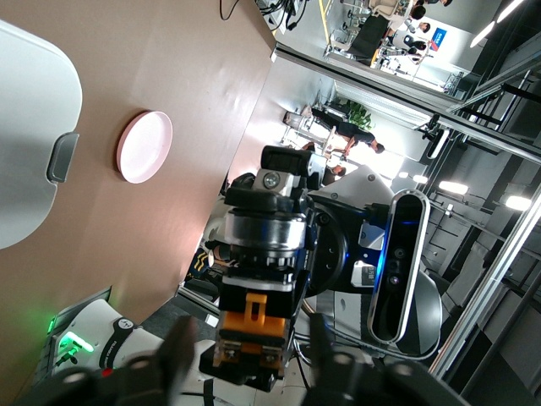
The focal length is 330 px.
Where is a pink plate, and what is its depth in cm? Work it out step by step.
Position in the image: (147, 137)
Opposite edges: (132, 181), (155, 112)
Size in pixels = sqrt((155 - 132)^2 + (181 - 112)^2) = 73 px
Physical size ≈ 18.5 cm
Depth = focal length * physical size / size in pixels = 330 * 18.5 / 73 = 83.6 cm
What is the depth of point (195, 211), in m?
1.385
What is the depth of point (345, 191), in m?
0.274
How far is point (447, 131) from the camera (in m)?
1.263
